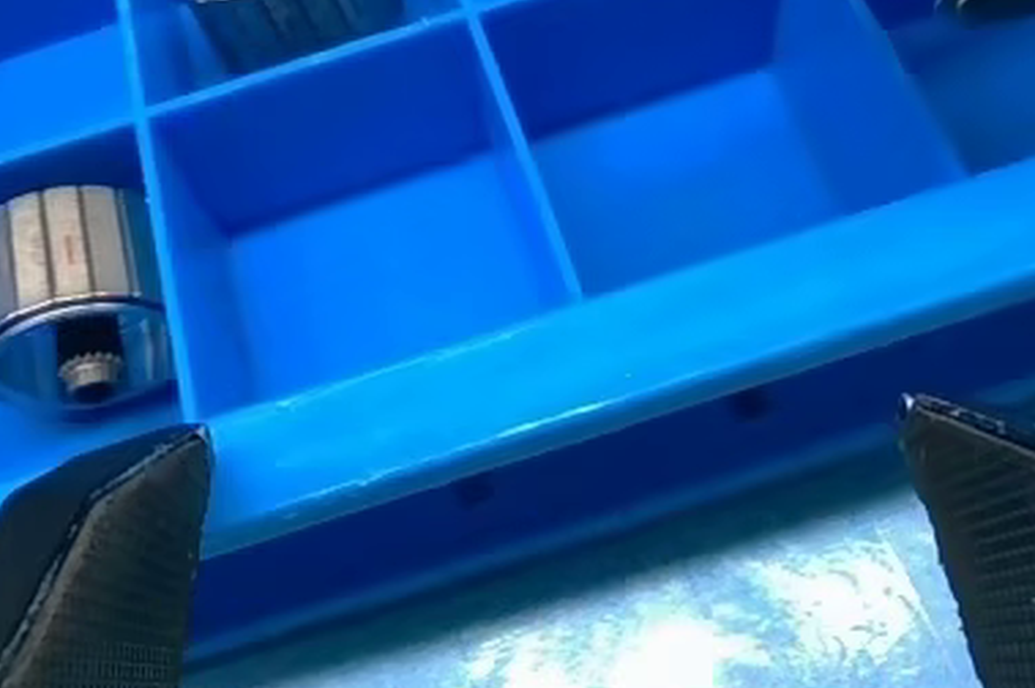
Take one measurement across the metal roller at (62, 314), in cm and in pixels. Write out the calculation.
Real size ≈ 3.3 cm
Edges: (46, 189), (76, 413)
Size in the image = √((76 - 46)² + (413 - 189)²) = 226 px
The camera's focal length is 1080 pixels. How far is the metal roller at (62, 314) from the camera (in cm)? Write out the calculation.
Distance from the camera = focal length × real size / size in the image = 1080 × 3.3 / 226 = 15.8 cm
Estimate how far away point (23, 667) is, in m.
0.064
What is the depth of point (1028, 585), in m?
0.083
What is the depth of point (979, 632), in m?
0.092
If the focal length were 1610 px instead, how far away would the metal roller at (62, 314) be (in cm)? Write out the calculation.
Distance from the camera = focal length × real size / size in the image = 1610 × 3.3 / 226 = 23.5 cm
